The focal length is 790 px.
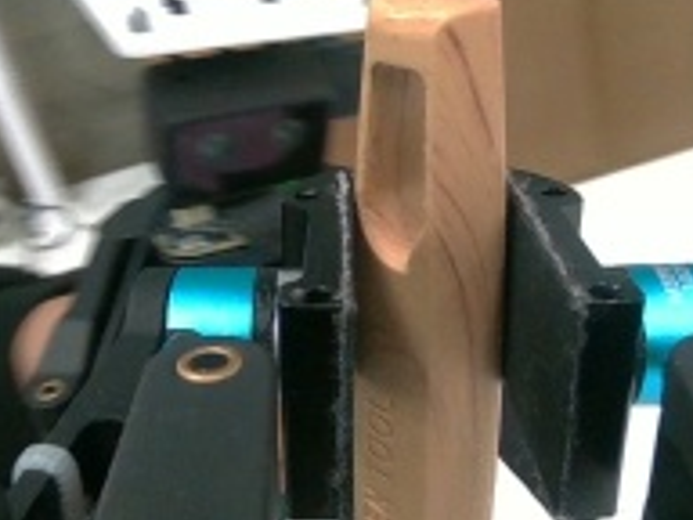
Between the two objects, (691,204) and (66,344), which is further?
(691,204)

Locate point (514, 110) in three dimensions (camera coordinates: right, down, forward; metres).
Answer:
(0.392, -0.351, 1.818)

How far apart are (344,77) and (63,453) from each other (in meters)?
0.145

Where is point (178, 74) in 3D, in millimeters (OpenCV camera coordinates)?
(-41, -45, 189)

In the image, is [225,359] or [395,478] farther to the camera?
[395,478]

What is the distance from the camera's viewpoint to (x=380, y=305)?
0.307ft

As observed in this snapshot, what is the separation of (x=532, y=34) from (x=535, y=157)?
0.966ft

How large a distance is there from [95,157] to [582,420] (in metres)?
2.425

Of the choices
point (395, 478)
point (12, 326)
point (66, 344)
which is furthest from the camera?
point (12, 326)

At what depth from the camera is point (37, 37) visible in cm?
217.8

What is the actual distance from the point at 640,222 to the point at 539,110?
136.9 cm

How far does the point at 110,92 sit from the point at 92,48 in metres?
0.134

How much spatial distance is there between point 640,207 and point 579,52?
1.376 m

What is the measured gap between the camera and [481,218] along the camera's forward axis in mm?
91

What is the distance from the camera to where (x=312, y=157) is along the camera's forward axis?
0.209 metres

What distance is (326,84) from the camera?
19.6cm

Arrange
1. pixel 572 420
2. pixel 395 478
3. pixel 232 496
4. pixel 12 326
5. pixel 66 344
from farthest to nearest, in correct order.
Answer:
pixel 12 326, pixel 66 344, pixel 395 478, pixel 572 420, pixel 232 496

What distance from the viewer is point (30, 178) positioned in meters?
2.083

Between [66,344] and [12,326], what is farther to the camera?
[12,326]

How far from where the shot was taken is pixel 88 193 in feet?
7.761

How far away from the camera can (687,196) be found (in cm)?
54.9

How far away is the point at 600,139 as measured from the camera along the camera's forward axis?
191.2cm

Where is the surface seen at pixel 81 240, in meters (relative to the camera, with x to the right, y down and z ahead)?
(-0.728, -0.056, 2.152)
